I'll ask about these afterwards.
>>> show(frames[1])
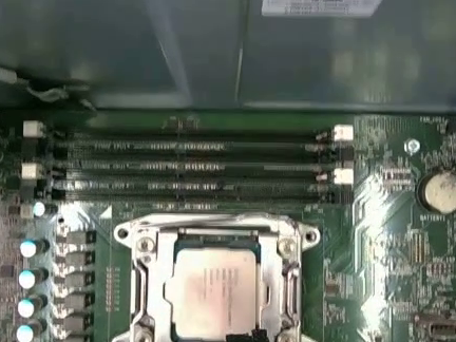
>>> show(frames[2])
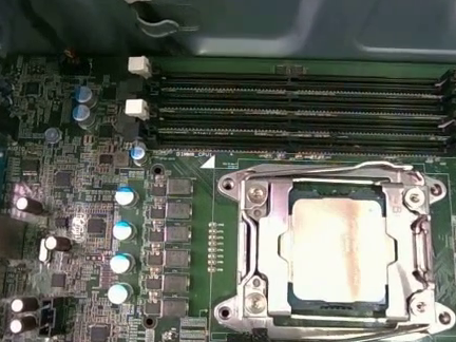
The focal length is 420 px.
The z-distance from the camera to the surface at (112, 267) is 173 mm.
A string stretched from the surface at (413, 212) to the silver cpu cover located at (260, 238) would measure 68 mm.
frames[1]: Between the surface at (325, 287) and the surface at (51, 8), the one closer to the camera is the surface at (51, 8).
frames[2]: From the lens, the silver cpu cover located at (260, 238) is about 179 mm away.
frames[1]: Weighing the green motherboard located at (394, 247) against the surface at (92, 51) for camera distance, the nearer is the surface at (92, 51).
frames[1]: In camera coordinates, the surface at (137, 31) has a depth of 131 mm.
